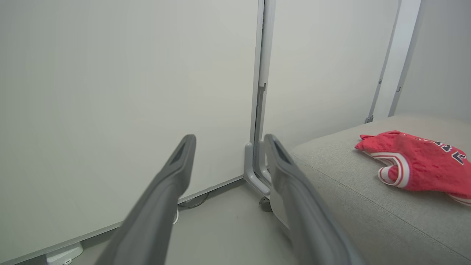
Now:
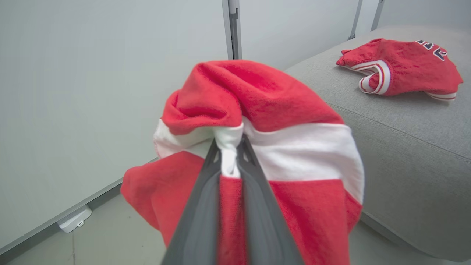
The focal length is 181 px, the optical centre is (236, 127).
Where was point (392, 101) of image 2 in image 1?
[412, 196]
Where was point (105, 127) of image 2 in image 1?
[126, 167]
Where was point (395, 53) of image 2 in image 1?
[414, 150]
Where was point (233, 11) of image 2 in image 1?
[262, 84]
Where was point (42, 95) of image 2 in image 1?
[84, 129]
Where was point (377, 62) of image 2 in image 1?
[396, 155]
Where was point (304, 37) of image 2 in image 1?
[324, 113]
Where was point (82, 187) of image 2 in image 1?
[84, 222]
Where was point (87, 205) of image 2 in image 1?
[80, 243]
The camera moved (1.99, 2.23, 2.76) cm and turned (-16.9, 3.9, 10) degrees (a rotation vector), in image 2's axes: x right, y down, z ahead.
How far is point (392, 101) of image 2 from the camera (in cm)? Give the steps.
Same point in image 1: (412, 196)
Lens distortion: too large to triangulate
Depth ≈ 34.9 cm
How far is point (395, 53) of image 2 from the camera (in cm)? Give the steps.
Same point in image 1: (414, 150)
Lens distortion: too large to triangulate
Depth ≈ 32.7 cm
